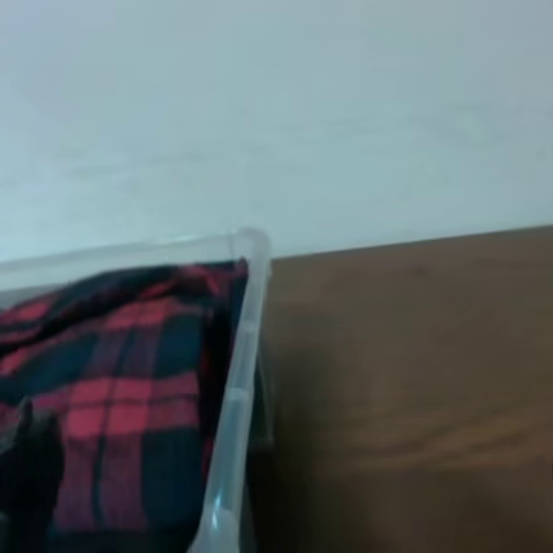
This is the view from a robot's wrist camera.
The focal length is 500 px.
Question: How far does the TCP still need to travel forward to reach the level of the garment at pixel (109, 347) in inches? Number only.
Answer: 4.2

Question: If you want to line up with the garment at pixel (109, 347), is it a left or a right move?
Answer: left

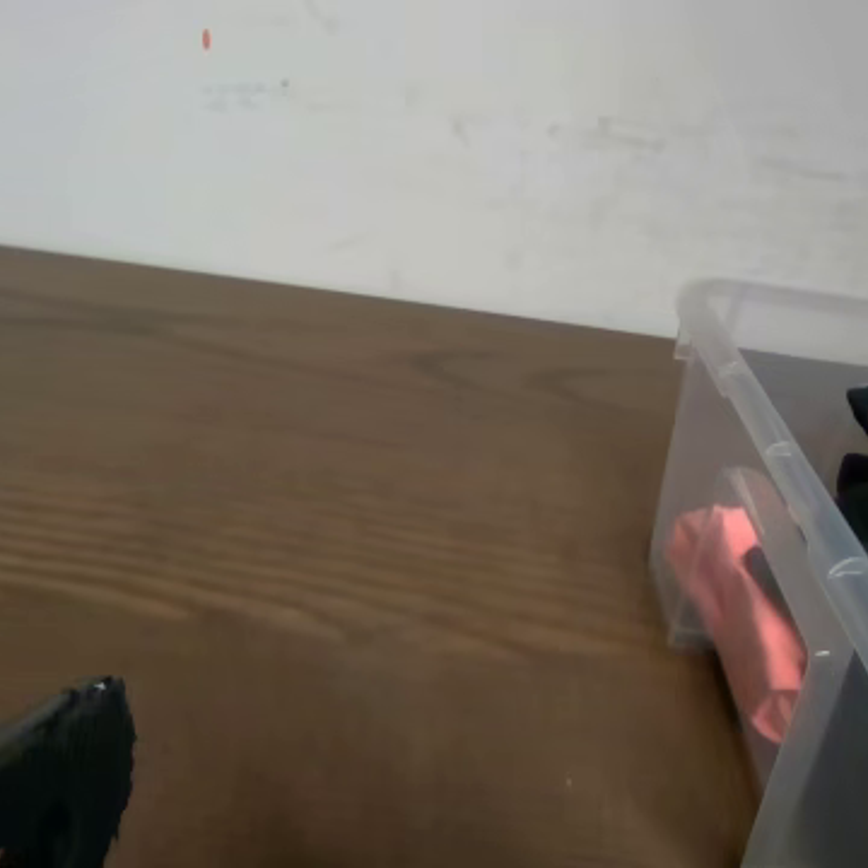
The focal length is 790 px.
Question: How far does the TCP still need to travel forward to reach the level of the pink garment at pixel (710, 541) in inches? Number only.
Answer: 7.4

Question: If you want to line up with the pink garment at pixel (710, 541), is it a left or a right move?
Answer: right

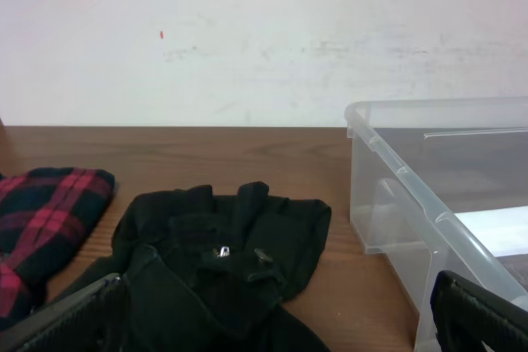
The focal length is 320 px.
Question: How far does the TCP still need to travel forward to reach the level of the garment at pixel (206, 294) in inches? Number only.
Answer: 3.2

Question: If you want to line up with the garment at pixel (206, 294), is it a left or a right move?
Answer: left

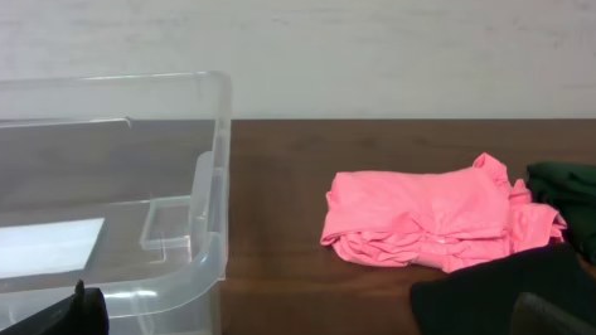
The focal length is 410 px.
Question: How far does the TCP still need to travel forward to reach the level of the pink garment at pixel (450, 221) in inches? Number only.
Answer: 9.0

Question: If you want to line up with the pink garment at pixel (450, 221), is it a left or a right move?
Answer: right

